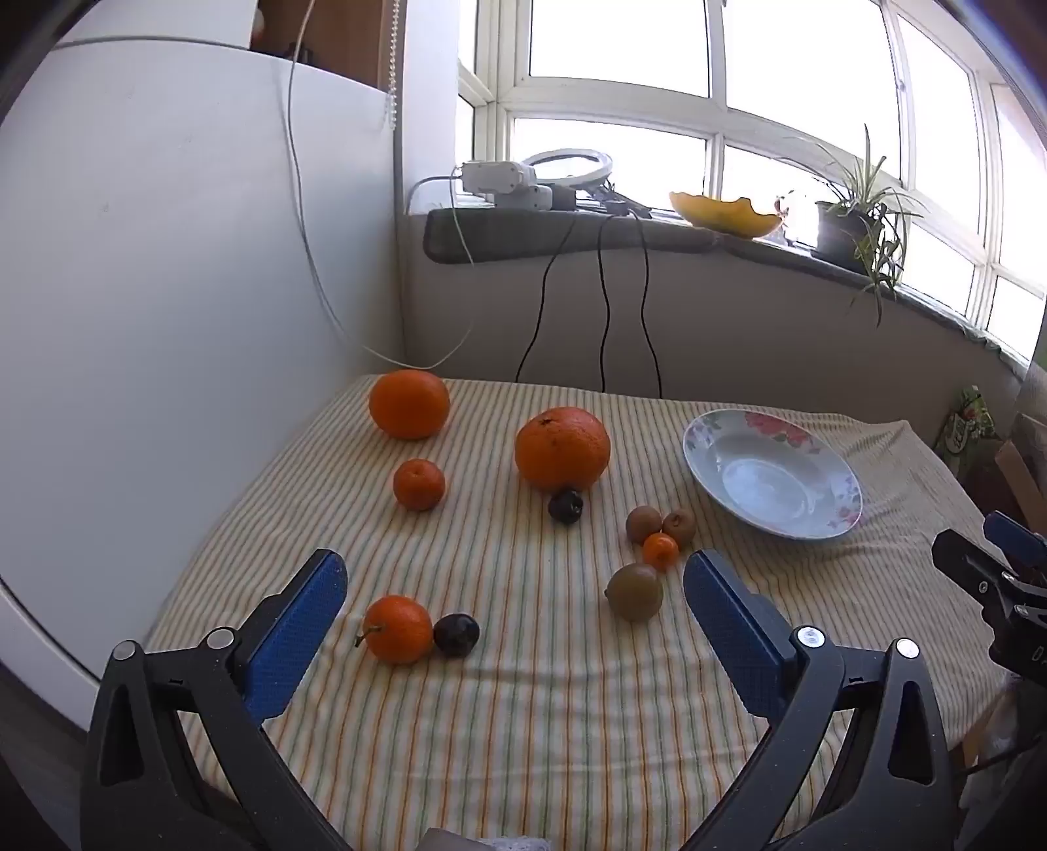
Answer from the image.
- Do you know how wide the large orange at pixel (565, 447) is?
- 2.8 inches
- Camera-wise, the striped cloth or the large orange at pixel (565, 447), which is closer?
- The striped cloth
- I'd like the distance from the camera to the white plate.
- 12.4 inches
